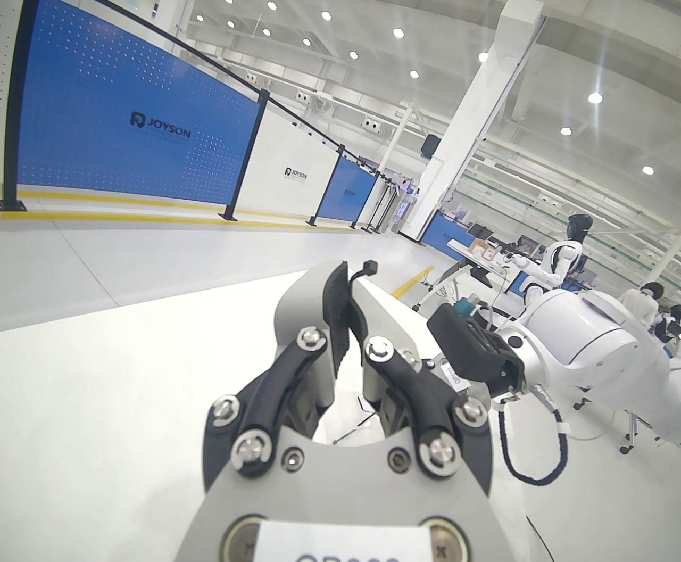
Seen from the camera, which is farther off, the point at x=314, y=352 or the point at x=173, y=535?
point at x=173, y=535

between the point at x=148, y=415 and the point at x=338, y=52 which is further from camera
point at x=338, y=52

I want to know how far the point at x=541, y=393 is from the camera. Give it in inches. A rough figure will do.
10

Depth estimate for the point at x=568, y=173, please. Give it in inches. A rough figure will do.
179

The point at x=148, y=415 from the point at x=541, y=393, distance? Give it in inches. A rough figure will do.
16

How far is the point at x=181, y=157 from where the picture was taken? Give it in inches. A rough figure will do.
68

